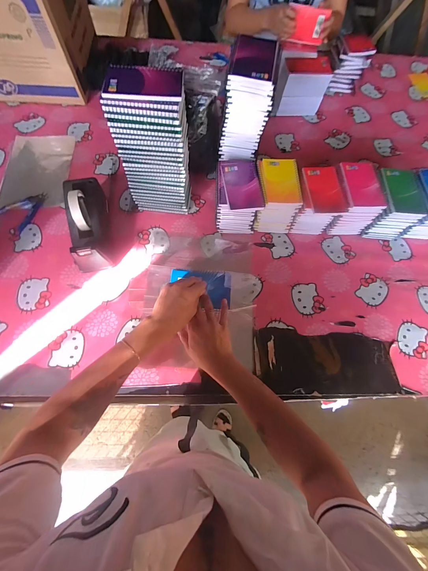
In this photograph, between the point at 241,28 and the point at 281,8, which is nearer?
the point at 281,8

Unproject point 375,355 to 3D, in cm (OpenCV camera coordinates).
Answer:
(37.1, 16.0, 57.7)

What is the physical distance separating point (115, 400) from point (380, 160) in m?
1.004

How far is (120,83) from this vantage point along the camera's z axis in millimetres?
430

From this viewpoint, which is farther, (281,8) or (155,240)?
(281,8)

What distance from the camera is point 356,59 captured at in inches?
32.53

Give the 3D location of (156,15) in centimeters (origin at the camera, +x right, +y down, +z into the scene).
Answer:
(-41.3, -192.7, 179.7)

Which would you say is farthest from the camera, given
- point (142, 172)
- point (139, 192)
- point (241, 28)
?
point (241, 28)

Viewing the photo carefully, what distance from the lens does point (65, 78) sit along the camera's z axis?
2.417 feet

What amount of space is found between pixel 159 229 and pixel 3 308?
0.399 m

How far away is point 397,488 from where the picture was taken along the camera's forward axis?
1.330 m

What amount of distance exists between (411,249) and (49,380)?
939mm

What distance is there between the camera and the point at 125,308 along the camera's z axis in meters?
0.580

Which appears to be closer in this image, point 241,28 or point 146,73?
point 146,73

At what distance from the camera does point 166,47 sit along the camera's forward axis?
3.108ft

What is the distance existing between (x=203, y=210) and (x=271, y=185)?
0.192 meters

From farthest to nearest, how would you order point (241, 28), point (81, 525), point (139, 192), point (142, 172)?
1. point (241, 28)
2. point (139, 192)
3. point (142, 172)
4. point (81, 525)

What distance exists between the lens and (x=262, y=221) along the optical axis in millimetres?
629

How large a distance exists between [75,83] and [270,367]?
0.966 metres

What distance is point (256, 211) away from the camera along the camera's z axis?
1.989ft

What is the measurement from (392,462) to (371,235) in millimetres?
1399

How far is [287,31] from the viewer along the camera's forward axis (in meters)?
0.830

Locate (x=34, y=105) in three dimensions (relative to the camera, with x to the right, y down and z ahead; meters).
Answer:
(-0.582, -0.582, 0.816)
